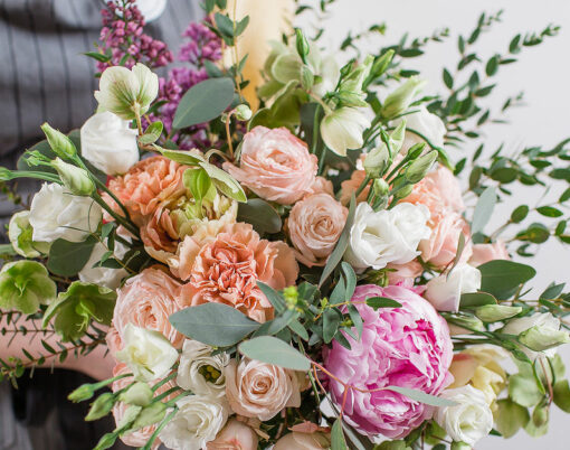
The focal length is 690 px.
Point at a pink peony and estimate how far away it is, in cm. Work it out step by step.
Location: (391, 363)
Edges: (370, 434), (411, 291)
Span in the image = sqrt((411 - 370)**2 + (434 - 291)**2) = 149 px
Actual span ~ 9.3 cm
Depth = focal length * actual span / span in the image = 690 * 9.3 / 149 = 43.1 cm
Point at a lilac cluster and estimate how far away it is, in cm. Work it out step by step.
Location: (189, 78)
Edges: (177, 142), (201, 24)
Span in the image = sqrt((201 - 177)**2 + (142 - 24)**2) = 120 px
Actual span ~ 10.7 cm
Depth = focal length * actual span / span in the image = 690 * 10.7 / 120 = 61.5 cm
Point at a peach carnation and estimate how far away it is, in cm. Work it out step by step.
Location: (238, 271)
Edges: (189, 279), (296, 263)
Span in the image = sqrt((296 - 189)**2 + (279 - 263)**2) = 108 px
Actual span ~ 6.8 cm
Depth = focal length * actual span / span in the image = 690 * 6.8 / 108 = 43.4 cm
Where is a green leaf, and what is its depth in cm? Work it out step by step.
Location: (214, 324)
Edges: (170, 319), (257, 328)
Span in the image = sqrt((257 - 170)**2 + (328 - 319)**2) = 87 px
Actual span ~ 5.1 cm
Depth = focal length * actual span / span in the image = 690 * 5.1 / 87 = 40.4 cm
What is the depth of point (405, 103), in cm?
50.5
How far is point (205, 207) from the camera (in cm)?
45.5
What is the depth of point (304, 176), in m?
0.464
